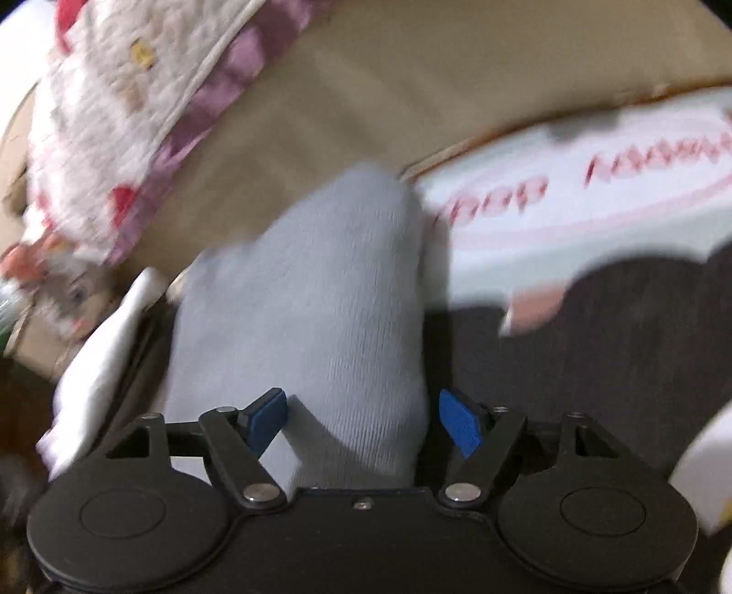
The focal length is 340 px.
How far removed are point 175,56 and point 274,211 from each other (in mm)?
257

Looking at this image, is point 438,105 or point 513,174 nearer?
point 513,174

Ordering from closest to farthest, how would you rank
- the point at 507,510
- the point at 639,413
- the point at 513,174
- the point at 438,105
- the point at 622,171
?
the point at 507,510, the point at 639,413, the point at 622,171, the point at 513,174, the point at 438,105

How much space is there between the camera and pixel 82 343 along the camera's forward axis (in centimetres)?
60.2

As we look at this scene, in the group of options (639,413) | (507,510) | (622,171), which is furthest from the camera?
(622,171)

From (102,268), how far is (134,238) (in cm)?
18.2

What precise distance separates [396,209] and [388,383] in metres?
0.103

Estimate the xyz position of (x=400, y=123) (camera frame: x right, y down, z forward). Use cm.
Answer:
(4.3, -19.4, 29.3)

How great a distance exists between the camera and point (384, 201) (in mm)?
190

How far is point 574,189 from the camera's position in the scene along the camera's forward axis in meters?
0.177

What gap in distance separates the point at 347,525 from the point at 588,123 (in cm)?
29.8

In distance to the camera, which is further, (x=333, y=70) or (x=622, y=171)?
(x=333, y=70)

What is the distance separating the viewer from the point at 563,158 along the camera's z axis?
19.2 cm

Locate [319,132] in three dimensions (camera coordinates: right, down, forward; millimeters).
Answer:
(-40, -201, 323)

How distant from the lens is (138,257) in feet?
2.064

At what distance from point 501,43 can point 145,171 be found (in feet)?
1.528

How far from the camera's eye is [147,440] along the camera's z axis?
0.254 ft

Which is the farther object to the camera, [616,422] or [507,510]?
[616,422]

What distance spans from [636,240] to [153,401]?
0.499 meters

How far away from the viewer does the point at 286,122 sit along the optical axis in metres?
0.317

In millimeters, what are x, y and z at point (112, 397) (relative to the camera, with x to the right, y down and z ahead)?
(-309, 97, 344)

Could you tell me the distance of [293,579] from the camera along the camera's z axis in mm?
38

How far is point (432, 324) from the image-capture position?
20.6 cm
